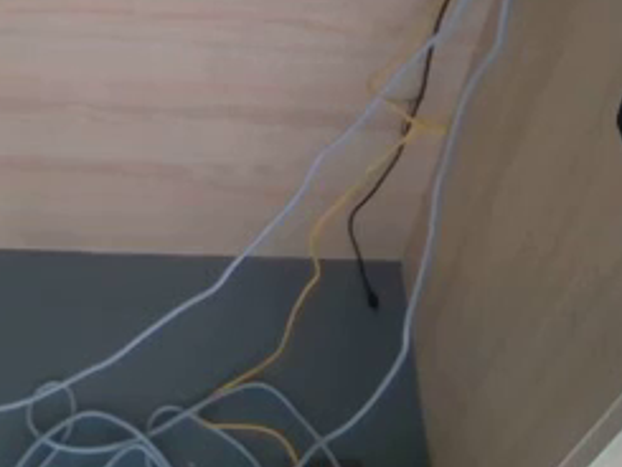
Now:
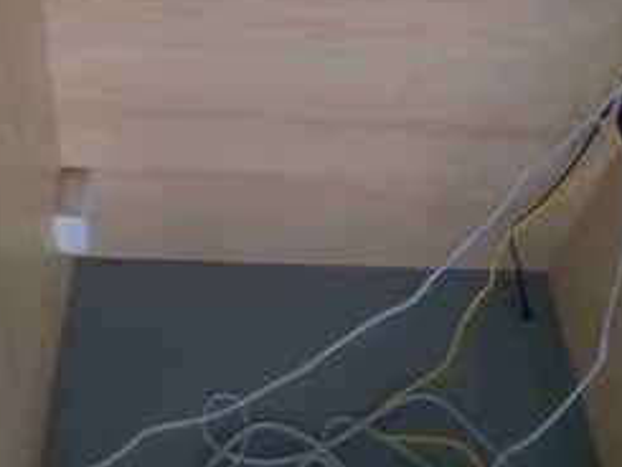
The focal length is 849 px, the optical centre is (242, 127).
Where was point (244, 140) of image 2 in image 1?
[65, 127]
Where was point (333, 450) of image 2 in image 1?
[154, 438]
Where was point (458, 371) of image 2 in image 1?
[294, 361]
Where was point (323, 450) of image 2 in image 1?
[144, 438]
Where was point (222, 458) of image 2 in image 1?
[42, 446]
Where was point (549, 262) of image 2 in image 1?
[402, 252]
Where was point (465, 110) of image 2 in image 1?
[279, 96]
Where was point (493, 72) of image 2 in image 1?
[298, 57]
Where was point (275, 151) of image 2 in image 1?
[98, 138]
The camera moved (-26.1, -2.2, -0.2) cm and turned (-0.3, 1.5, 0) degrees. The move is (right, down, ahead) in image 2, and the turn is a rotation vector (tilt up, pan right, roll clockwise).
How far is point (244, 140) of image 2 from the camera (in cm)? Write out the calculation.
Match in image 1: (65, 127)
Lens distortion: small
Without the rotation = (65, 127) rotated by (0.3, -1.5, 0) degrees = (42, 123)
Shift in x = 42 - 244 = -202 px
Pixels from centre = 42 - 242 = -200 px
Depth = (focal length * move right - pixels from centre * move ahead) / shift = (849 * (-26.1) - (-200) * (-0.2)) / (-202) = (-22158.9 - 40) / (-202) = -22198.9 / (-202) = 109.9 cm
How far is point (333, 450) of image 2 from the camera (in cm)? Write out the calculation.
Match in image 1: (154, 438)
Lens distortion: small
Without the rotation = (154, 438) rotated by (0.3, -1.5, 0) degrees = (132, 434)
Shift in x = 132 - 333 = -201 px
Pixels from centre = 132 - 242 = -110 px
Depth = (focal length * move right - pixels from centre * move ahead) / shift = (849 * (-26.1) - (-110) * (-0.2)) / (-201) = (-22158.9 - 22) / (-201) = -22180.9 / (-201) = 110.4 cm
